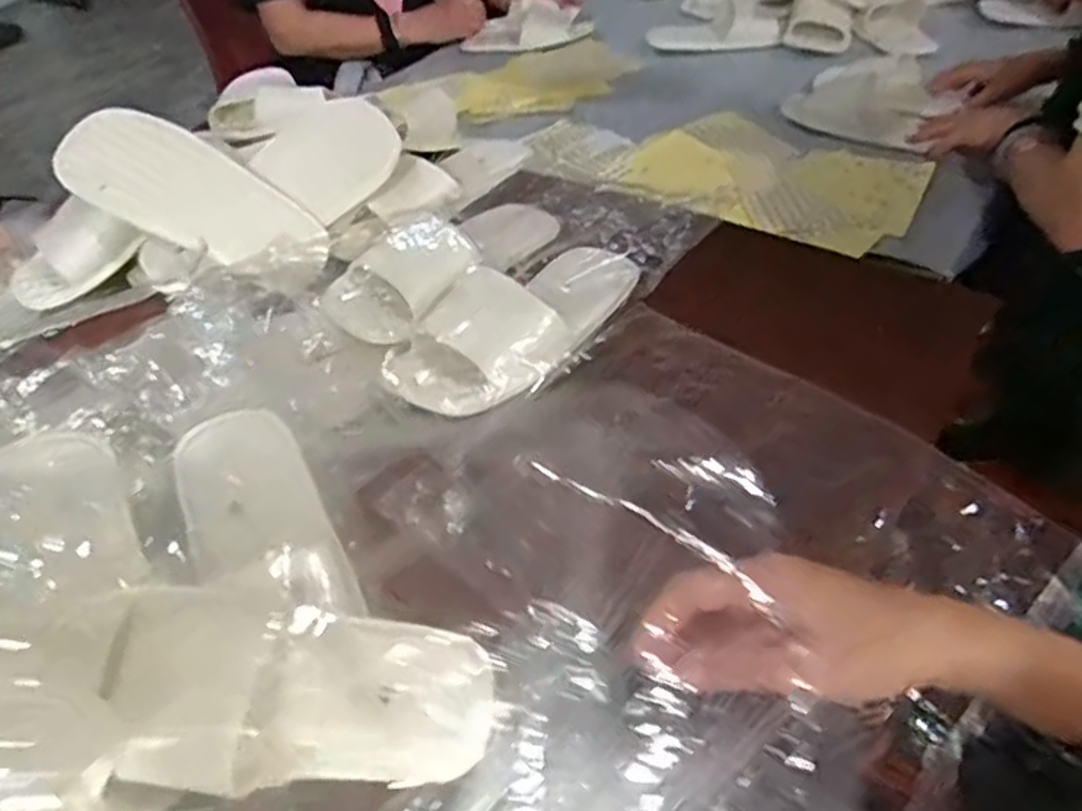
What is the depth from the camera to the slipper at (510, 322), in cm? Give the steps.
Edges: (425, 410), (589, 246)
Actual size across the view: about 18.8 cm
Size in the image = sqrt((589 - 425)^2 + (410 - 246)^2) = 232 px
Focal length: about 820 px
Distance = focal length * actual size / size in the image = 820 * 18.8 / 232 = 66.4 cm
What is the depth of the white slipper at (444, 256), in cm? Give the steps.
Edges: (340, 327), (522, 203)
Actual size across the view: about 19.9 cm
Size in the image = sqrt((522 - 340)^2 + (327 - 203)^2) = 220 px
Distance = focal length * actual size / size in the image = 820 * 19.9 / 220 = 74.2 cm
